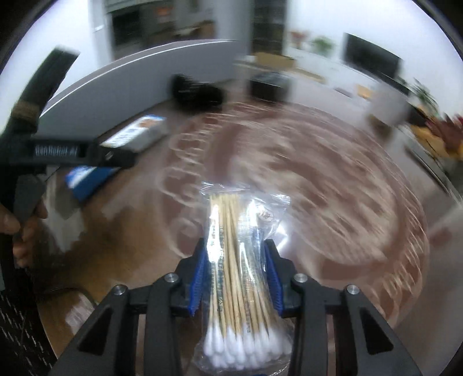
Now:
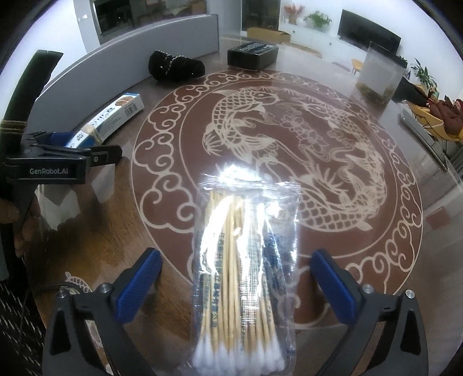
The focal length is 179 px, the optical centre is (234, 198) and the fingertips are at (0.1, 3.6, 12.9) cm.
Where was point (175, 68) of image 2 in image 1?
[200, 96]
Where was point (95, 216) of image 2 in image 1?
[111, 235]
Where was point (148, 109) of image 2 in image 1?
[172, 135]
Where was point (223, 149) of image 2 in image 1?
[249, 182]
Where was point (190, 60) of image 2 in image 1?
[215, 90]
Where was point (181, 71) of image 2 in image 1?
[204, 98]
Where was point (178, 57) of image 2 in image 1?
[202, 85]
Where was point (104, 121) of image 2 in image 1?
[127, 142]
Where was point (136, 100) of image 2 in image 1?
[159, 124]
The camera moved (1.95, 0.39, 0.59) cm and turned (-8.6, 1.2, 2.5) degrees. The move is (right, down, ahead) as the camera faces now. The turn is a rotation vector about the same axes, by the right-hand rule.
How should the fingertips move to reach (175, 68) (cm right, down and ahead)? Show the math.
Same point in image 1: (200, 96)
Lens distortion: too large to triangulate
Depth by eye ≈ 20.2 cm
Right of the camera ≈ -8.6 cm
Down from the camera ≈ -19.1 cm
Offset = (right, down, depth) − fingertips = (-8.6, -19.1, 20.2) − (0.1, 3.6, 12.9) = (-8.7, -22.7, 7.3) cm
Would the fingertips close on that exact spot? no
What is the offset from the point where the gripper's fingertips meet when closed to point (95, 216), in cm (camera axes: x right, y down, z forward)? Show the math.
Same point in image 1: (111, 235)
Lens distortion: too large to triangulate
Depth by eye ≈ 12.8 cm
Right of the camera ≈ -12.9 cm
Down from the camera ≈ 1.7 cm
Offset = (right, down, depth) − fingertips = (-12.9, 1.7, 12.8) − (0.1, 3.6, 12.9) = (-13.0, -1.9, -0.1) cm
Would the fingertips close on that exact spot? no
